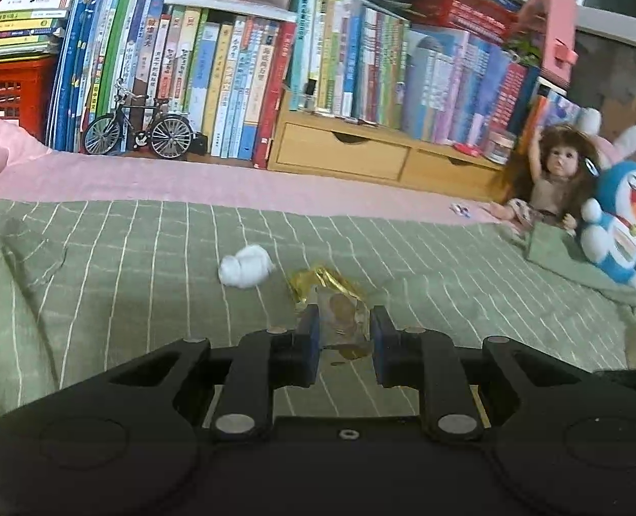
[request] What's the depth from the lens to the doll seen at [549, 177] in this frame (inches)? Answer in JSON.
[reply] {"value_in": 24.8}
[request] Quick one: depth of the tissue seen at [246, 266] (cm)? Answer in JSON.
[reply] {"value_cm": 31.5}
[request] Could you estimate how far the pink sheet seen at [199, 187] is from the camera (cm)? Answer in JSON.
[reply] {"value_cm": 46.9}
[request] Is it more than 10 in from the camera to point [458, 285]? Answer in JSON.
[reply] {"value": true}
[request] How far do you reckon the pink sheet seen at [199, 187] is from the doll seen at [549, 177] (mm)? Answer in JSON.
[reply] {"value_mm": 631}
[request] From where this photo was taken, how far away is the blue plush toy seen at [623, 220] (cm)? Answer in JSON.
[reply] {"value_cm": 51.0}
